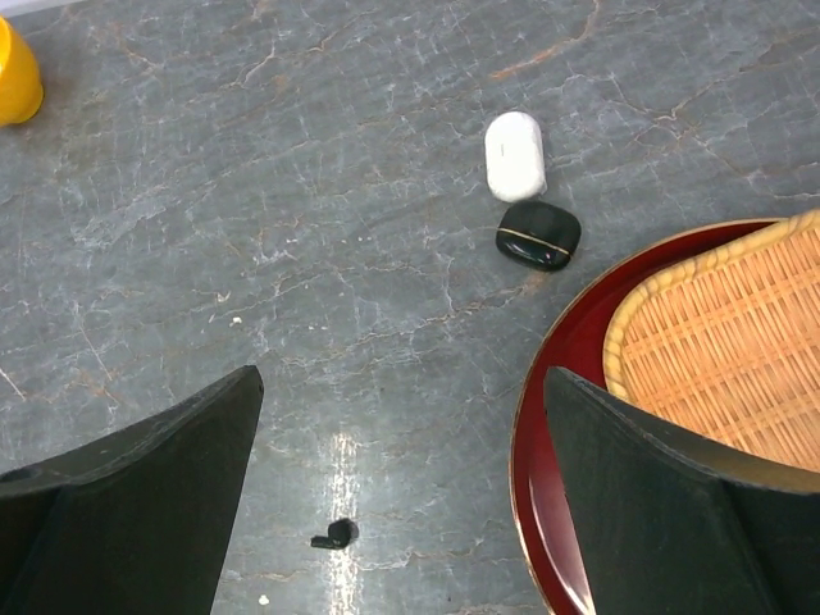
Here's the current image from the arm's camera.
The distance separating the white pill-shaped capsule @ (516, 176) from the fingertips is 24 cm.
Looking down the gripper's axis, the fingertips are behind the dark red plate @ (573, 342) by 11 cm.
Horizontally, the dark red plate @ (573, 342) is offset from the gripper to the right.
